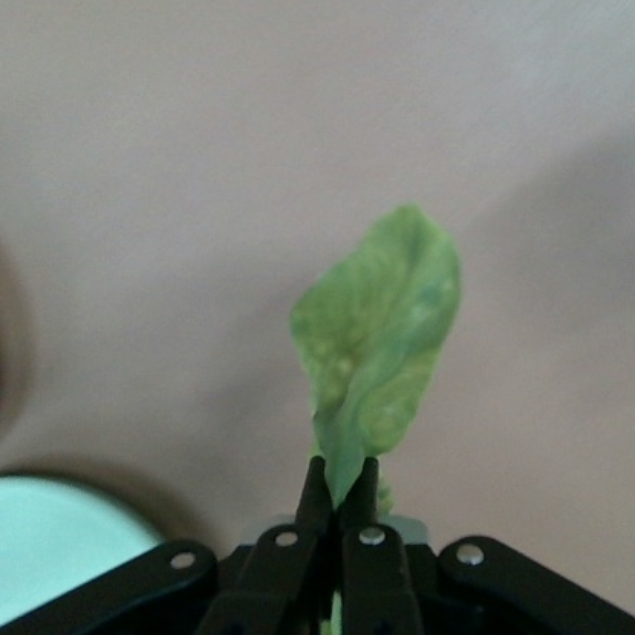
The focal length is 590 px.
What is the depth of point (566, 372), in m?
0.316
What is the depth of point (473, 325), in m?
0.315
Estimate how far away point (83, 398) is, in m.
0.341
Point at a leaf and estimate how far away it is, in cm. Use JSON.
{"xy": [377, 345], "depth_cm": 15.1}
